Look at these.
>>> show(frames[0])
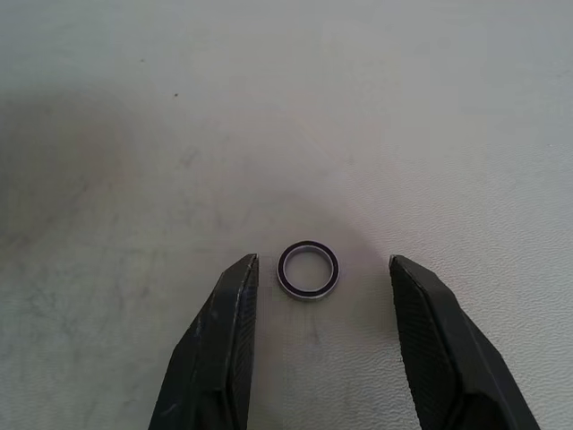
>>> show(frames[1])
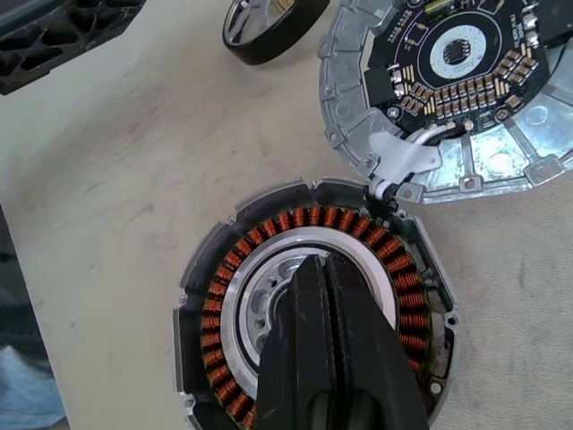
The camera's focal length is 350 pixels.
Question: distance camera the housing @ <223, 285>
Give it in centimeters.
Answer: Roughly 12.6 cm.

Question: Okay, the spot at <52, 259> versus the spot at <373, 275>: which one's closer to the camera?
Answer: Pretty sure it's the spot at <373, 275>.

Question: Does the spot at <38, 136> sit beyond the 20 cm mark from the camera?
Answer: Yes

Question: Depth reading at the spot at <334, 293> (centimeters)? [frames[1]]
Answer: Maybe 7.9 cm.

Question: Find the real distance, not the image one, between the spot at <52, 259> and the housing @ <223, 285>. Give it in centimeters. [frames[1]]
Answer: It's about 15.7 cm.

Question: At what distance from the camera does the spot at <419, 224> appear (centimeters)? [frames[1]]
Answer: Roughly 10.5 cm from the viewpoint.

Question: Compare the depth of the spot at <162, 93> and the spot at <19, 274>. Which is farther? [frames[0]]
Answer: The more distant is the spot at <162, 93>.

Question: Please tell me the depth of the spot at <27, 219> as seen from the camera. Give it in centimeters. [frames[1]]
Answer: It's about 25.1 cm away.

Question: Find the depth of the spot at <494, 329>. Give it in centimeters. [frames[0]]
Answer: I'd say 9.5 cm.

